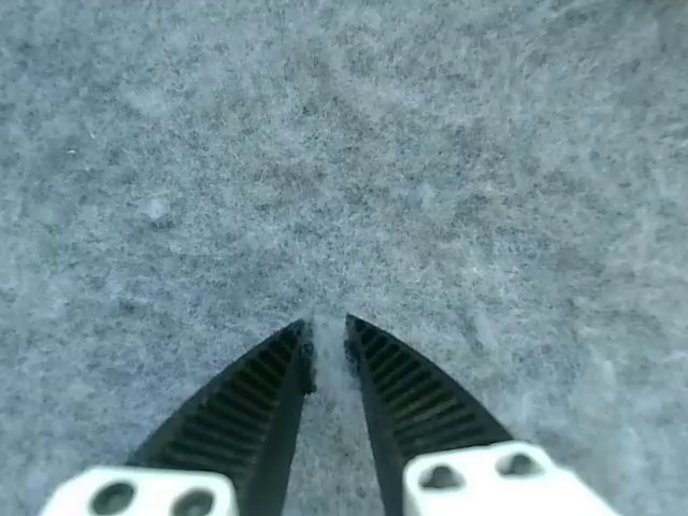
- What depth would a depth sensor at the camera report for pixel (496,245)?
- I'd say 12.9 cm.
- Determine whether pixel (454,495) is located at a distance greater than 3 cm from the camera. (yes/no)
- yes
- How far does the camera sit from pixel (304,366)?
- It's about 12.2 cm away.
- Where along the depth axis is pixel (503,448), counting from the camera?
- 7.8 cm, roughly.
